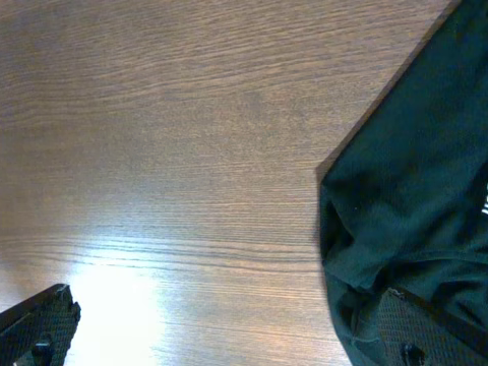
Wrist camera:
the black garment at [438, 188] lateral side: right
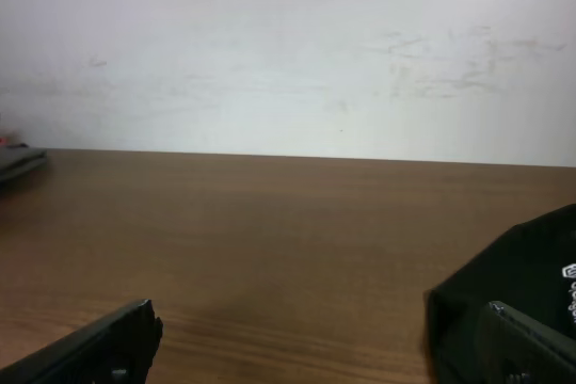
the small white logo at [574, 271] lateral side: right
